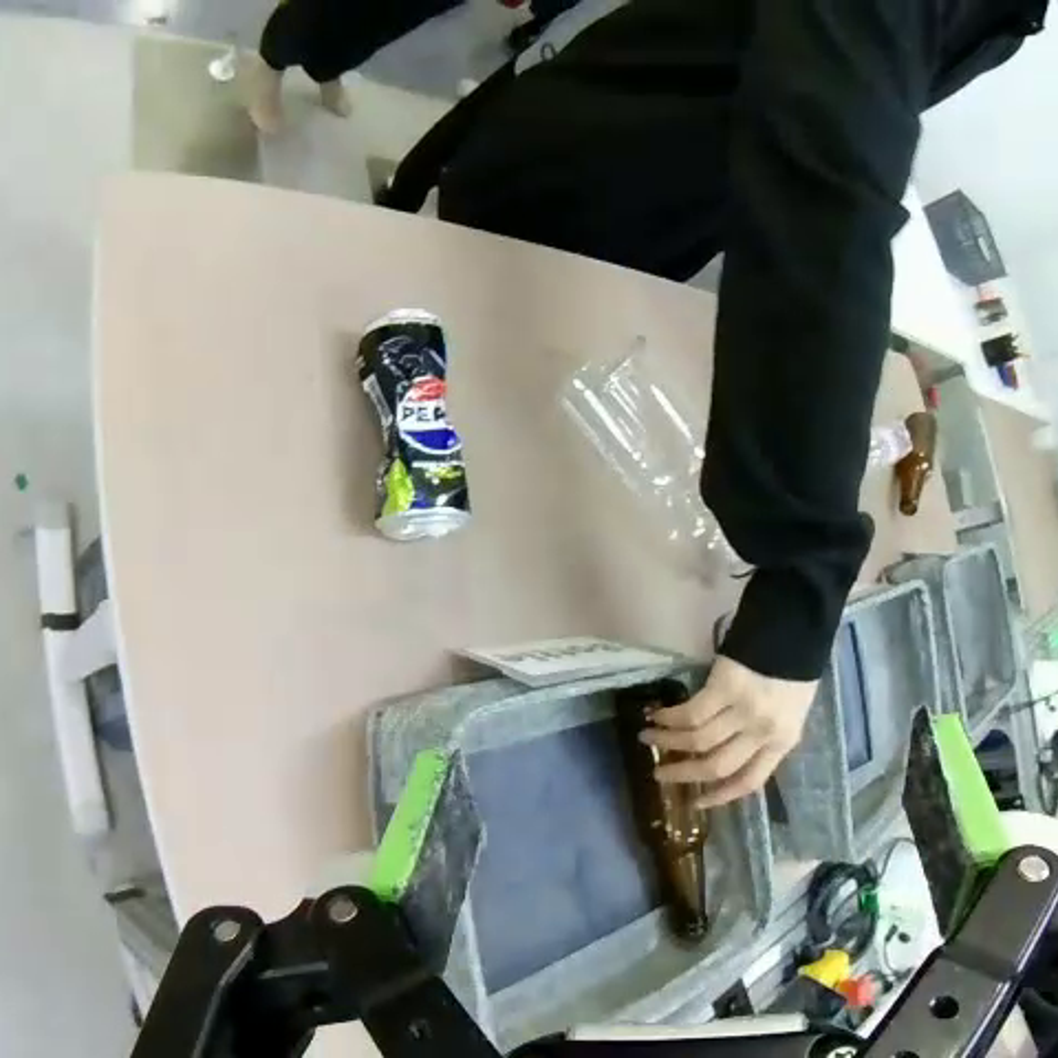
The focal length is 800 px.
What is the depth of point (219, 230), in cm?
44.1
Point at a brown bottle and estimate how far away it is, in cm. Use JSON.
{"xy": [673, 849], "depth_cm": 54.2}
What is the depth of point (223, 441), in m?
0.42
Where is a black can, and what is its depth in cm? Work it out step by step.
Position in the image: (415, 426)
Endpoints: (398, 309), (426, 539)
Span in pixels = √((426 − 398)² + (539 − 309)²) = 232 px
Real span ≈ 13.9 cm
Depth = focal length × real span / span in pixels = 800 × 13.9 / 232 = 47.9 cm
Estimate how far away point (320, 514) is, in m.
0.45
